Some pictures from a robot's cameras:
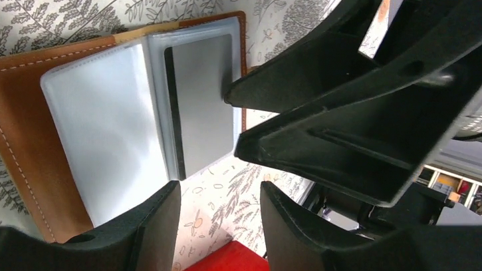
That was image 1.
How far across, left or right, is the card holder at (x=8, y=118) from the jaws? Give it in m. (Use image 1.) left: 0.082
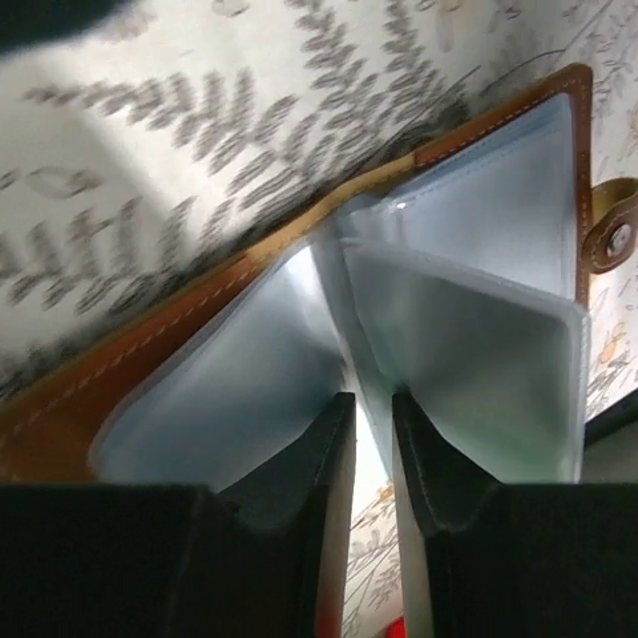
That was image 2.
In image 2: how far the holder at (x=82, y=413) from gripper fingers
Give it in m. 0.070
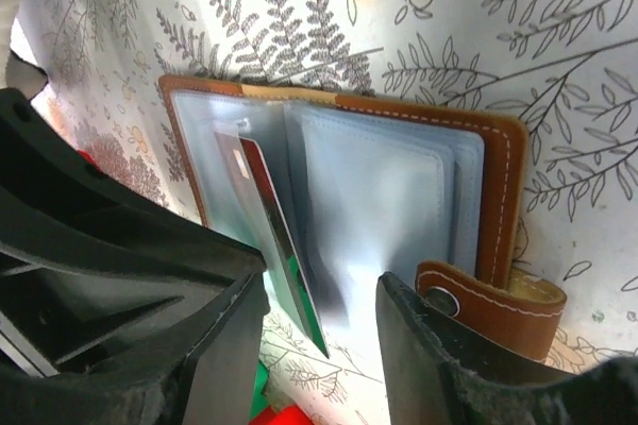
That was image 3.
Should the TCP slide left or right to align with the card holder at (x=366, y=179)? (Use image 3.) right
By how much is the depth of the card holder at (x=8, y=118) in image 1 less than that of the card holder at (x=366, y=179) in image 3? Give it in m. 0.032
